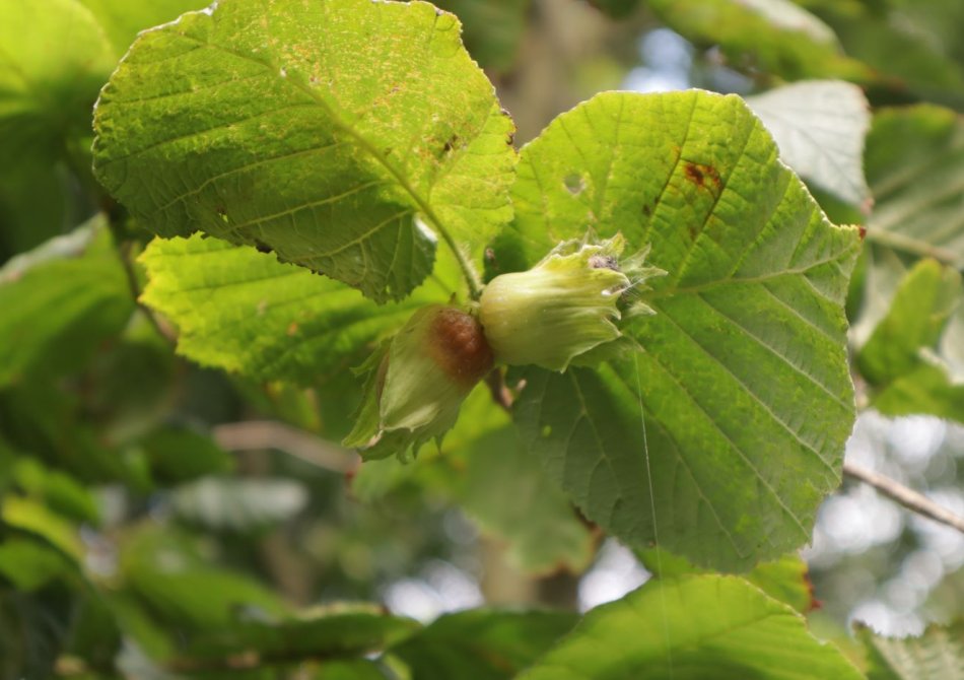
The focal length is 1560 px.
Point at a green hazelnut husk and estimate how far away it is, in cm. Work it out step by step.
Location: (562, 304)
Endpoints: (489, 341), (645, 254)
Span in pixels = sqrt((645 - 489)^2 + (341 - 254)^2) = 179 px
Physical span: about 3.0 cm
Distance from the camera = focal length * physical span / span in pixels = 1560 * 3.0 / 179 = 26.1 cm
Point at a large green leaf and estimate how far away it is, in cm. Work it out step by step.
Location: (704, 331)
Endpoints: (656, 95), (733, 566)
Span in pixels = sqrt((733 - 656)^2 + (566 - 95)^2) = 477 px
Physical span: about 8.6 cm
Distance from the camera = focal length * physical span / span in pixels = 1560 * 8.6 / 477 = 28.1 cm
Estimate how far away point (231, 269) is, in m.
0.304
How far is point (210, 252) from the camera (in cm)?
30.0
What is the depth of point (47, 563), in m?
0.410
